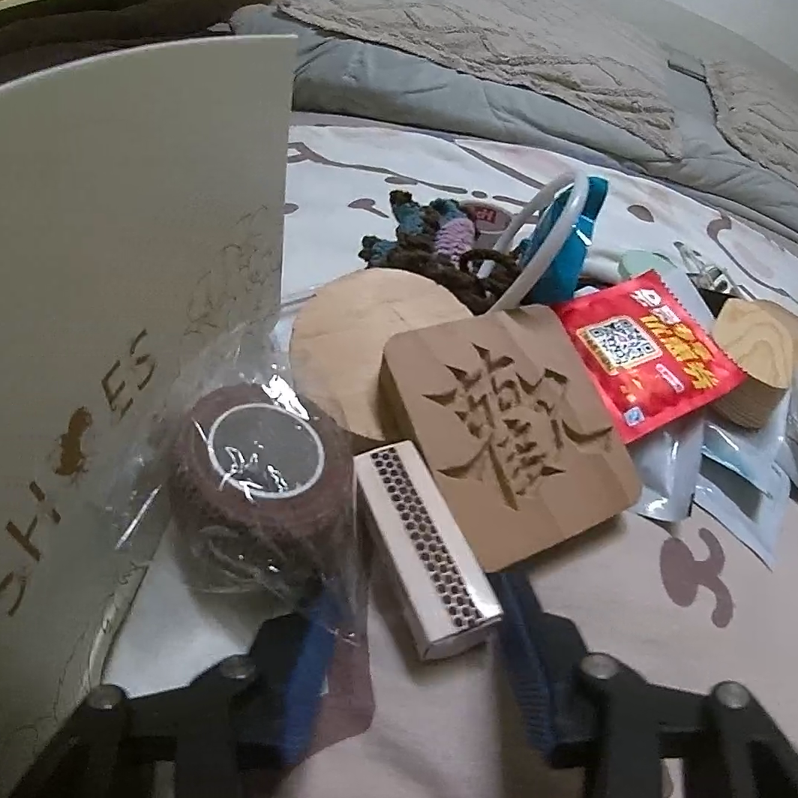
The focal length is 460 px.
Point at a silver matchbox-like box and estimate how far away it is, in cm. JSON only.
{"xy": [427, 550], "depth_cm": 10.6}
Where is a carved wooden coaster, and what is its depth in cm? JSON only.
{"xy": [508, 437], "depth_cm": 13.2}
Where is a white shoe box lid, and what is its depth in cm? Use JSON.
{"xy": [43, 340], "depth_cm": 5.4}
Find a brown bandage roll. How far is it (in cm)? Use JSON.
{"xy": [257, 475], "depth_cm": 9.3}
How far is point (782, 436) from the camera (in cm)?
15.6
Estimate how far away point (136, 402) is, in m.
0.089
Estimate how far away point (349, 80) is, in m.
0.503
